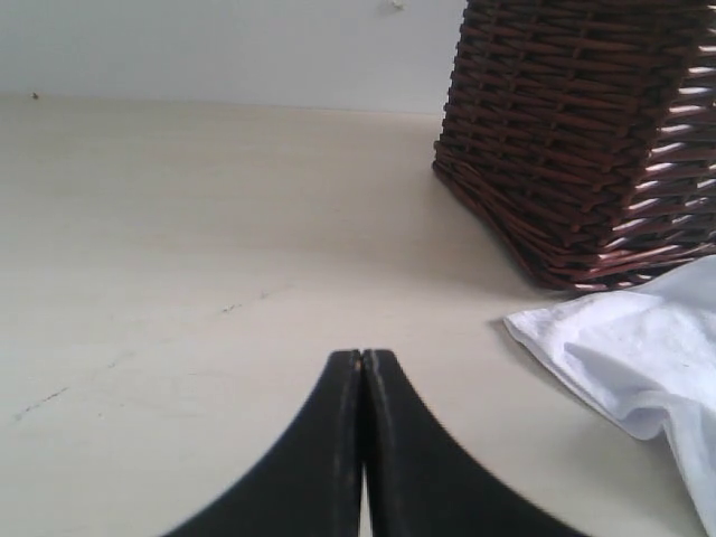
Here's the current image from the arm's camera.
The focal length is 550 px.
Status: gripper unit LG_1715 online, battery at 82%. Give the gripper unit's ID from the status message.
LG_1715

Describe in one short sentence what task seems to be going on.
The robot may be about to handle the white cloth next to the container, though the photo doesn't make the task certain.

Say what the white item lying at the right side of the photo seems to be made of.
Cloth or fabric

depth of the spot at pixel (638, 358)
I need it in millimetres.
366 millimeters or so.

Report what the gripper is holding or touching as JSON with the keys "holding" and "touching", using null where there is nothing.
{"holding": null, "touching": null}

